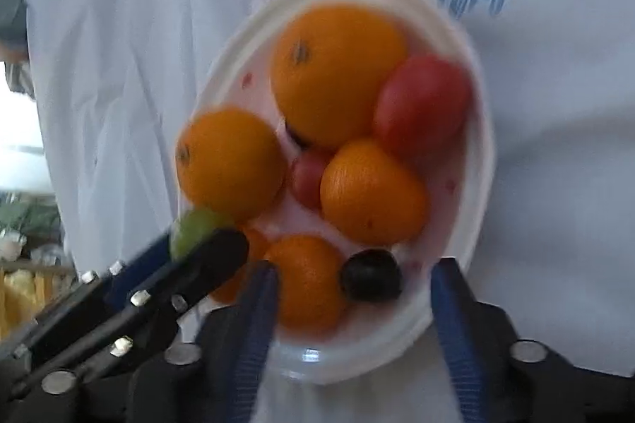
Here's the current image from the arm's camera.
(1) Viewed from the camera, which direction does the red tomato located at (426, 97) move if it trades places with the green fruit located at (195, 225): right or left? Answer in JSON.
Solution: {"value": "left"}
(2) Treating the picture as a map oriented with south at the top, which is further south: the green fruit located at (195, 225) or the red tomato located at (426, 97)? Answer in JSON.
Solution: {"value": "the red tomato"}
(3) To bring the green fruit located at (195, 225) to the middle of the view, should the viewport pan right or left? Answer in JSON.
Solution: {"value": "left"}
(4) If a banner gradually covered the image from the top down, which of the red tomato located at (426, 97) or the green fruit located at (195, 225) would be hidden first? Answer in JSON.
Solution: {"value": "the red tomato"}
